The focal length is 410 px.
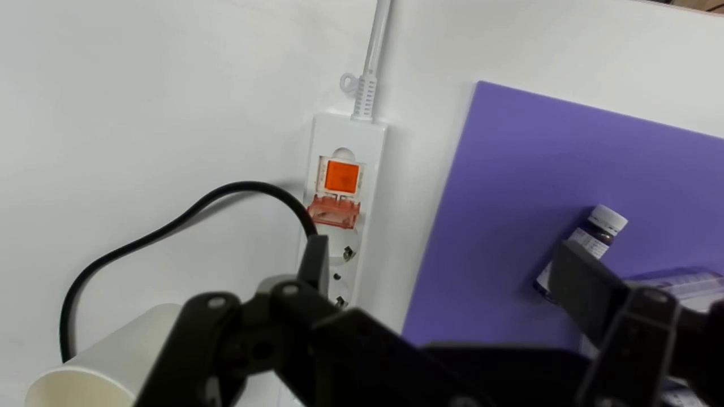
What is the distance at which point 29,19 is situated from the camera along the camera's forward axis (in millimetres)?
313

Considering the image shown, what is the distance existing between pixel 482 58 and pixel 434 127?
0.188ft

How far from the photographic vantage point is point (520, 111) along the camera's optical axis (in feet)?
0.974

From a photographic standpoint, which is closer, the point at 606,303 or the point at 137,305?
the point at 606,303

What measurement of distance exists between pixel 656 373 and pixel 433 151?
24.3 cm

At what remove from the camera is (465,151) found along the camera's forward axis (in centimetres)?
30.8

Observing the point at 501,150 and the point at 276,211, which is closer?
the point at 501,150

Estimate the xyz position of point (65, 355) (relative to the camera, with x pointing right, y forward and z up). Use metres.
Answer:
(-0.281, 0.390, -0.141)

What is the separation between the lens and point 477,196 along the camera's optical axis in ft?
1.040

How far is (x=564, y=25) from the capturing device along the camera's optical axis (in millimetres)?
281

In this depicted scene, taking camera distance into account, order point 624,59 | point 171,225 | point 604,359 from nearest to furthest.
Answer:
point 604,359 < point 624,59 < point 171,225

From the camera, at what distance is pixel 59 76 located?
1.054 ft

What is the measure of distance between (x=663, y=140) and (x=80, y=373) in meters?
0.441

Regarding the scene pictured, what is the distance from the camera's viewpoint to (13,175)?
34.9 cm

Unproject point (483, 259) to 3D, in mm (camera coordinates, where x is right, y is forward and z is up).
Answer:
(94, 331, -43)

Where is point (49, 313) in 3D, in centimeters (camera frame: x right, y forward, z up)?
(-29.2, 38.4, -10.0)

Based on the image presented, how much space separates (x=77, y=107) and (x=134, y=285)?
0.508ft

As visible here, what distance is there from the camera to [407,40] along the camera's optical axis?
0.291m

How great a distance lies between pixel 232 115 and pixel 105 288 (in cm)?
20.0

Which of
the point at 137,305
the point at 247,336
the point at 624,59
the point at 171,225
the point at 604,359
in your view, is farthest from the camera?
the point at 137,305

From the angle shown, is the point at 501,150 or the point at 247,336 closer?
the point at 247,336

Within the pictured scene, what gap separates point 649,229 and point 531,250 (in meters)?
0.086

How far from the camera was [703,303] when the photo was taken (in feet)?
0.988
